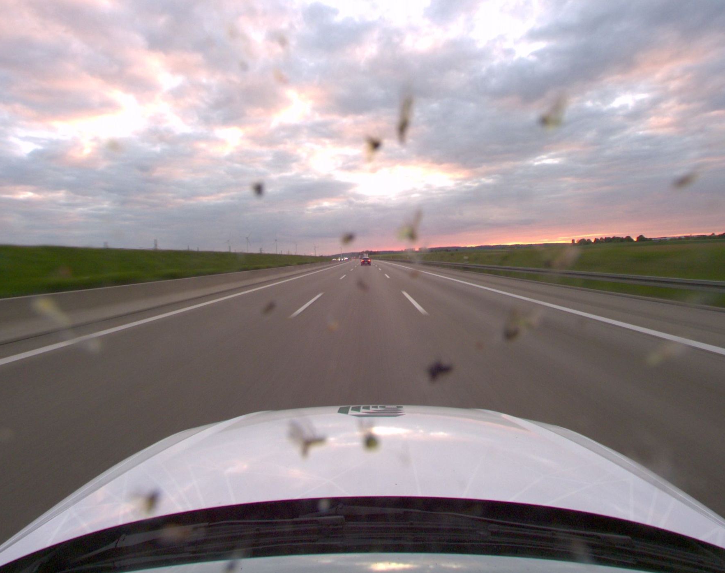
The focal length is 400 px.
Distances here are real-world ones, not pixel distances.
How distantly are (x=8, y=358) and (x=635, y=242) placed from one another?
22.5m

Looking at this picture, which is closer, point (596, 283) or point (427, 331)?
point (427, 331)

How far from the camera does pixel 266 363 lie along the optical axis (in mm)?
5838

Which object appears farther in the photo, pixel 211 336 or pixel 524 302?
pixel 524 302

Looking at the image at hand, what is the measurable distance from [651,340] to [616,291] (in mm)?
8339

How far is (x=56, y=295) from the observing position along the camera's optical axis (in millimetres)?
8983

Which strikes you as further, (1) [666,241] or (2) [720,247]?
(1) [666,241]

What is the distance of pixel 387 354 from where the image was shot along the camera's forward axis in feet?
20.2

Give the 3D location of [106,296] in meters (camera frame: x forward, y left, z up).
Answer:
(10.66, 6.79, -0.25)

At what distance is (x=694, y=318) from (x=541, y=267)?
1619cm

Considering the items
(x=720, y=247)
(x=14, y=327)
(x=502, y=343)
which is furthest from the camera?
(x=720, y=247)

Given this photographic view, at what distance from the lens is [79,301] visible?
9.71 m

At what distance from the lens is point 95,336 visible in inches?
315

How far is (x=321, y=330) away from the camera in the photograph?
8353mm

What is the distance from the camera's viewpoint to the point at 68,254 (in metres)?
42.7

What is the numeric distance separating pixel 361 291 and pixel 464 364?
11571mm

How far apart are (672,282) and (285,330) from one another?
11.1 m

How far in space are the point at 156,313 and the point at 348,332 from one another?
6.58m

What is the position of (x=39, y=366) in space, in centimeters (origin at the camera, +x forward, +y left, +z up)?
(594, 470, -114)

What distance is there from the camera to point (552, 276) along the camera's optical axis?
795 inches

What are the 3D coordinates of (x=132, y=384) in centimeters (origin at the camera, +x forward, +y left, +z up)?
(499, 280, -117)

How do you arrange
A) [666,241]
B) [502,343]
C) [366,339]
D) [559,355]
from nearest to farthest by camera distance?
1. [559,355]
2. [502,343]
3. [366,339]
4. [666,241]

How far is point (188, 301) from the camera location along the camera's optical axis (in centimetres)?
1451
